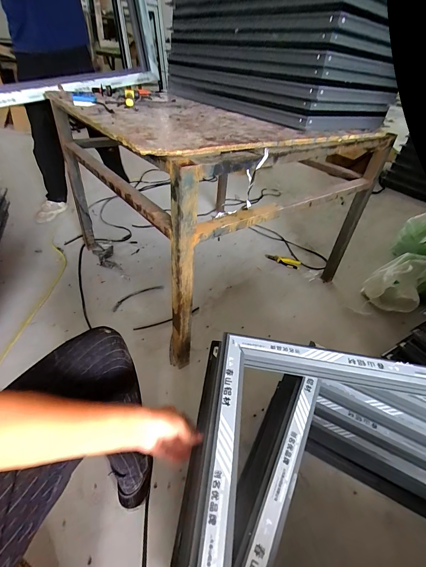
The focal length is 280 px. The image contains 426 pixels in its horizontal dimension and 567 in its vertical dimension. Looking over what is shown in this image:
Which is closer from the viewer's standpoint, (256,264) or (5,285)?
(5,285)

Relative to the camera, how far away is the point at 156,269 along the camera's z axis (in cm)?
150.9

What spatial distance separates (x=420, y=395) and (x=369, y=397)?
10.2 centimetres

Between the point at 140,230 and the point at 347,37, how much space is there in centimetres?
131.0

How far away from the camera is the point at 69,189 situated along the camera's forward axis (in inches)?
64.27

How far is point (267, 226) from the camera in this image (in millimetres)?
2034

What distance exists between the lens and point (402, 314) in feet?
4.268

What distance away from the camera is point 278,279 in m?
1.526

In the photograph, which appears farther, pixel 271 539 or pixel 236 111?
pixel 236 111

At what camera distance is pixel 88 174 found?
174.5 centimetres

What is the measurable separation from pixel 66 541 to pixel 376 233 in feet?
7.589

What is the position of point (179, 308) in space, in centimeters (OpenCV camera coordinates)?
(-10.2, 7.7, 85.9)

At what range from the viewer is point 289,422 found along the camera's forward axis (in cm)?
53.8

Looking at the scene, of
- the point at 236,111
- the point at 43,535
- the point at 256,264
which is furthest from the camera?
the point at 256,264

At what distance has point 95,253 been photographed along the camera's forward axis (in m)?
1.540

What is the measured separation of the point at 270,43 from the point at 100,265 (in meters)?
1.154

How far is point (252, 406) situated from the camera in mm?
939

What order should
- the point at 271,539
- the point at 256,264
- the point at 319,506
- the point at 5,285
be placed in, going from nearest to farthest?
the point at 271,539 < the point at 319,506 < the point at 5,285 < the point at 256,264

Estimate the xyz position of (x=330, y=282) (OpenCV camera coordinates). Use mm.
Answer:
(639, -8, 1528)

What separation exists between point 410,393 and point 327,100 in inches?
33.70

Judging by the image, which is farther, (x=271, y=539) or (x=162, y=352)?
(x=162, y=352)

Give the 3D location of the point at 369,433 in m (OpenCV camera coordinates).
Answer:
(0.399, 0.386, 0.719)

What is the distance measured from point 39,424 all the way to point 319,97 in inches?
40.46
